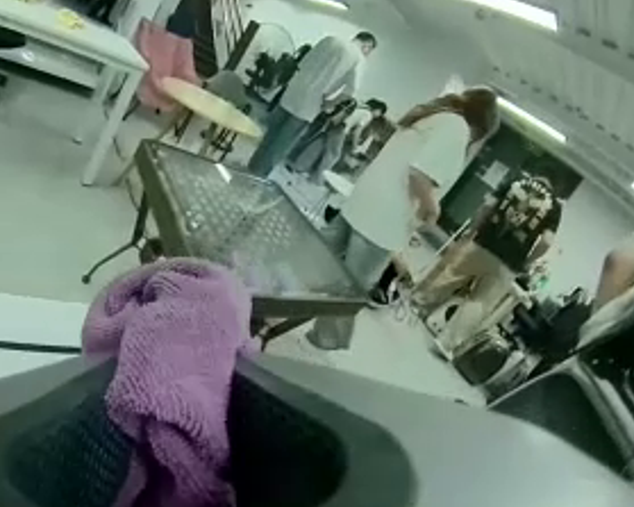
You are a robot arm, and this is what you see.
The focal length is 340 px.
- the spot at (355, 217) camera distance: 1.62 metres
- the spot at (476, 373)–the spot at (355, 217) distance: 2.23 metres
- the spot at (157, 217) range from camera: 0.77 metres
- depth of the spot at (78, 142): 1.81 metres
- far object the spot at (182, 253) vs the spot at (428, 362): the spot at (428, 362)
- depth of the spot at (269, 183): 1.37 metres
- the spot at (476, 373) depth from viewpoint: 3.07 metres
